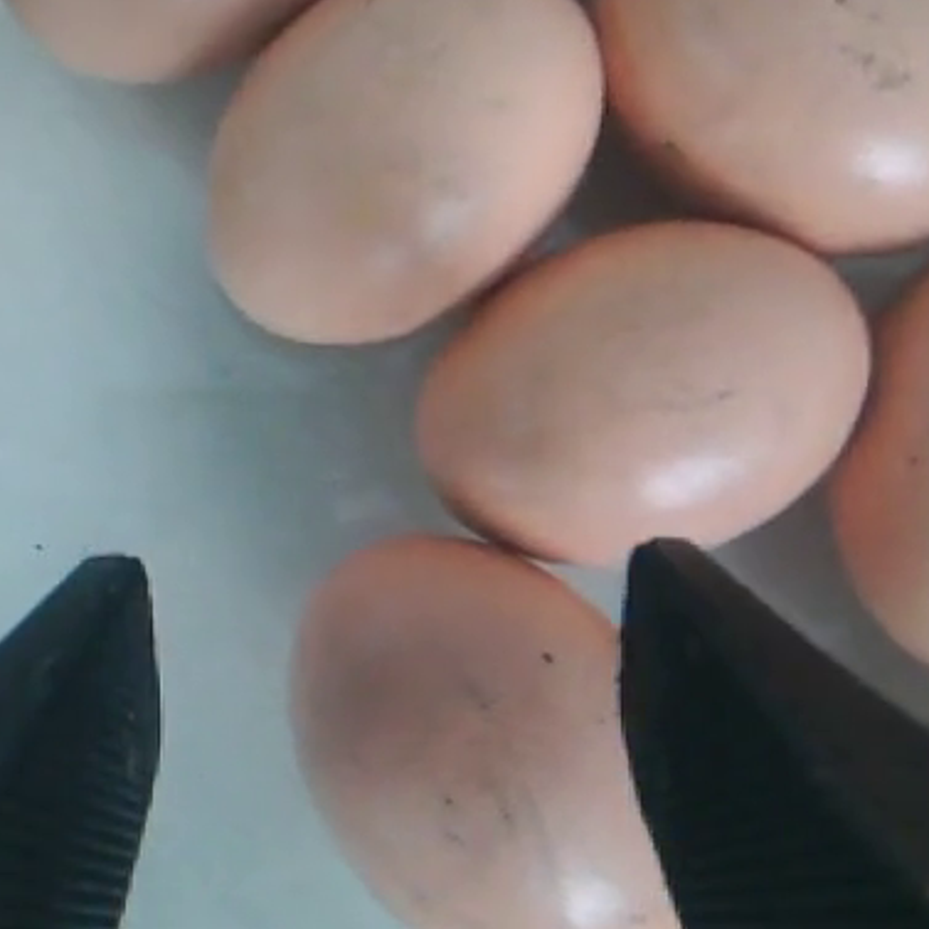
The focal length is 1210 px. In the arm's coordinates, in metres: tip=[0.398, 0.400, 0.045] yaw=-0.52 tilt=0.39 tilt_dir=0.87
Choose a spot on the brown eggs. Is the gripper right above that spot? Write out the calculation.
Brown eggs: at (471, 755)
Where the gripper would land: (364, 586)
Gap right in the picture: about 0.011 m
Gap up in the picture: about -0.015 m
Picture right, in the arm's axes = (cos(yaw), sin(yaw)) = (cos(-0.52), sin(-0.52)) = (0.868, -0.497)
Picture up, in the arm's axes = (-sin(yaw), cos(yaw)) = (0.497, 0.868)
Move = gap right * picture right + gap up * picture up = 0.011 * (0.868, -0.497) + (-0.015) * (0.497, 0.868) = (0.002, -0.018) m
Goal = tip + move = (0.398, 0.400) + (0.002, -0.018) = (0.400, 0.382) m
Distance to move = sqrt(0.002^2 + (-0.018)^2) = 0.018 m
Lined up (within 0.02 m)? 0.018 < 0.02, so yes
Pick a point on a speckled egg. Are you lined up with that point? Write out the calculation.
Speckled egg: at (809, 70)
Where the gripper would land: (364, 586)
Gap right in the picture: about 0.052 m
Gap up in the picture: about 0.063 m
Picture right, in the arm's axes = (cos(yaw), sin(yaw)) = (cos(-0.52), sin(-0.52)) = (0.868, -0.497)
Picture up, in the arm's axes = (-sin(yaw), cos(yaw)) = (0.497, 0.868)
Move = gap right * picture right + gap up * picture up = 0.052 * (0.868, -0.497) + 0.063 * (0.497, 0.868) = (0.076, 0.029) m
Goal = tip + move = (0.398, 0.400) + (0.076, 0.029) = (0.474, 0.429) m
Distance to move = sqrt(0.076^2 + 0.029^2) = 0.081 m
Lined up (within 0.02 m)? 0.081 >= 0.02, so no
